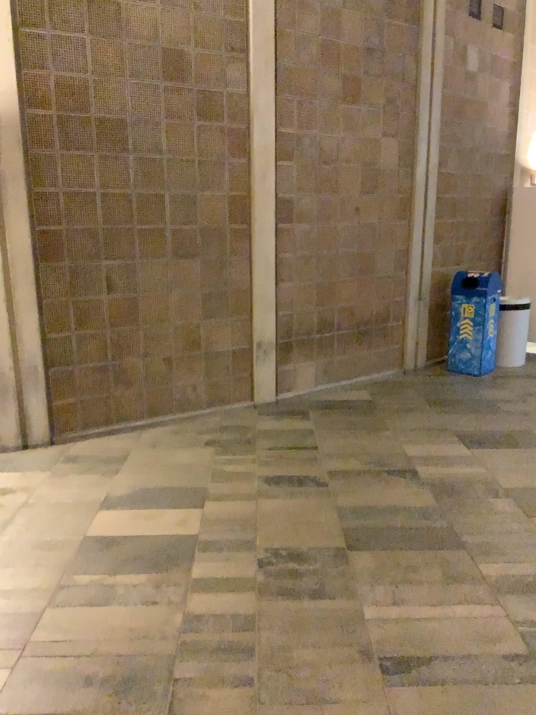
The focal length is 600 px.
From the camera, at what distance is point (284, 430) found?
466 centimetres

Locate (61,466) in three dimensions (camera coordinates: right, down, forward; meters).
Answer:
(-1.38, 0.79, 4.02)

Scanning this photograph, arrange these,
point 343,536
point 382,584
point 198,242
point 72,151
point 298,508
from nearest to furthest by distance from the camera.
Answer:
point 382,584 → point 343,536 → point 298,508 → point 72,151 → point 198,242

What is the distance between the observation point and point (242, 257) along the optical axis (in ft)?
16.3

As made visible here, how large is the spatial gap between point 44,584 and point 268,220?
3.26 m

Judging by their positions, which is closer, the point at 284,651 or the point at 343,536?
the point at 284,651

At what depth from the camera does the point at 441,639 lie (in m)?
2.35

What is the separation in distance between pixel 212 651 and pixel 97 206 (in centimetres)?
312

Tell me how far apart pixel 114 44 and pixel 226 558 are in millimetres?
3455

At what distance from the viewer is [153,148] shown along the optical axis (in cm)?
441

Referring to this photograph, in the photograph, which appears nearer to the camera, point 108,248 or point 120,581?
point 120,581

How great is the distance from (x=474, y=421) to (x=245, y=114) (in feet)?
9.95

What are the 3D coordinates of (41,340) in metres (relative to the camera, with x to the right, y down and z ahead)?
(-1.60, -0.06, 4.26)

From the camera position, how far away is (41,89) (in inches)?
156

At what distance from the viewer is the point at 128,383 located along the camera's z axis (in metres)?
4.67

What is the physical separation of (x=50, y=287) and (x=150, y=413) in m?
1.27

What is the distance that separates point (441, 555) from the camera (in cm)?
293

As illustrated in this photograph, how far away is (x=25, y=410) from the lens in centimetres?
430

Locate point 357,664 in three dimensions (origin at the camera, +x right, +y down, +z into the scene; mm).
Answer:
(338, 1177, 2230)

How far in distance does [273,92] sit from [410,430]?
9.54 ft

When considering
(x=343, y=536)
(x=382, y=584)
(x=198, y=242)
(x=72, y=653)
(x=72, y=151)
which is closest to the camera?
(x=72, y=653)

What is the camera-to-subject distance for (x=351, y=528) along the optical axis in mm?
3213

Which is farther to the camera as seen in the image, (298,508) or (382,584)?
(298,508)
